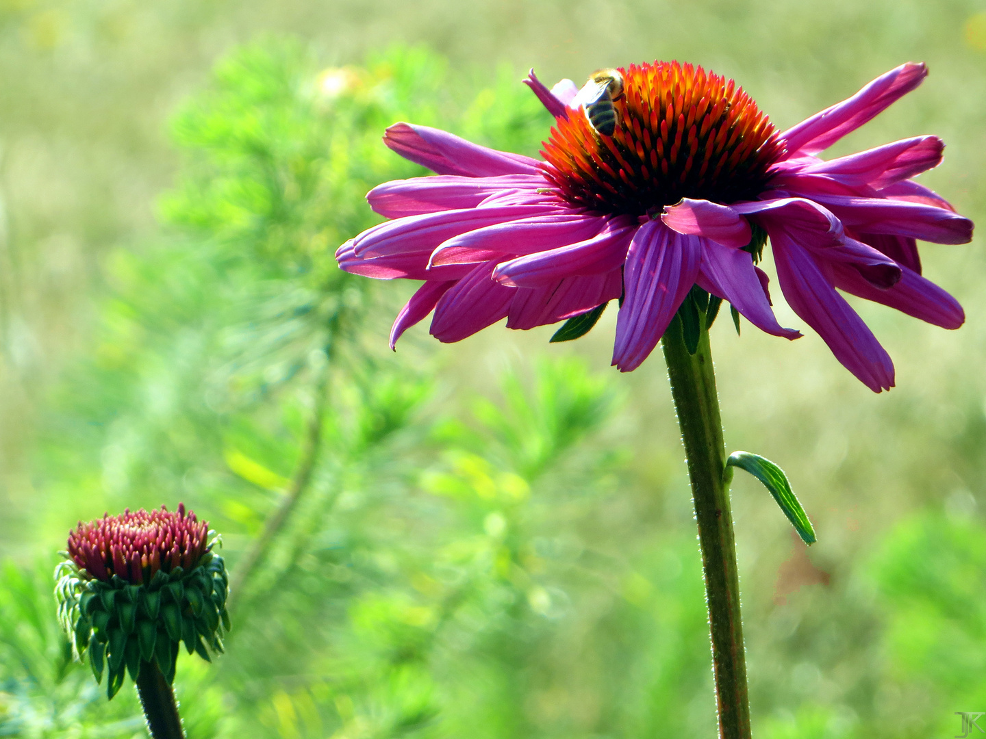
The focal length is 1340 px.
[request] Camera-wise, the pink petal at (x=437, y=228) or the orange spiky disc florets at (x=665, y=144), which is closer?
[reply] The pink petal
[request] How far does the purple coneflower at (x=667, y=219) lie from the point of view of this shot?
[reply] 0.218 m
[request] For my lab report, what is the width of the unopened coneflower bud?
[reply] 0.029 m
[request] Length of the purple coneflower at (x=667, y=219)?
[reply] 0.110 m
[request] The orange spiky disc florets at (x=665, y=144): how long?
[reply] 0.046 m
